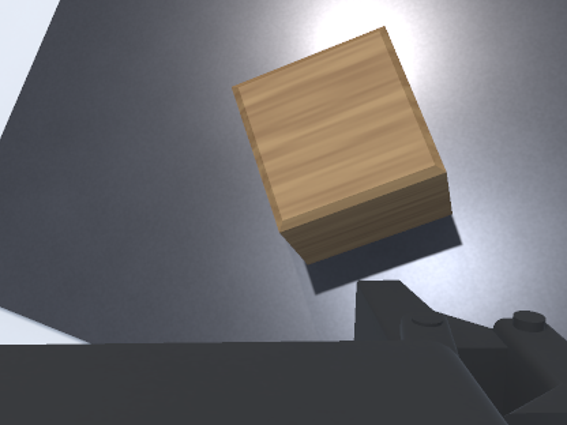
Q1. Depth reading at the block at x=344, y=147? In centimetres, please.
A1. 16.0 centimeters

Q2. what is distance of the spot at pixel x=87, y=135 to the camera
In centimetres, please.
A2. 20.7 centimeters

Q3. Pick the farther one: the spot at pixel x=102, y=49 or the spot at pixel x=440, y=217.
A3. the spot at pixel x=102, y=49

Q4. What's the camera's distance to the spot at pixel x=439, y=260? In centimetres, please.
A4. 18.3 centimeters

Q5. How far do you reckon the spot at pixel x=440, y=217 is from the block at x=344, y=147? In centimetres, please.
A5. 3.3 centimeters

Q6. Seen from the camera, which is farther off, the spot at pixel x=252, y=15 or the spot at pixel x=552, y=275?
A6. the spot at pixel x=252, y=15

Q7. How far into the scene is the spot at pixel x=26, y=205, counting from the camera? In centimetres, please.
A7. 20.6 centimeters

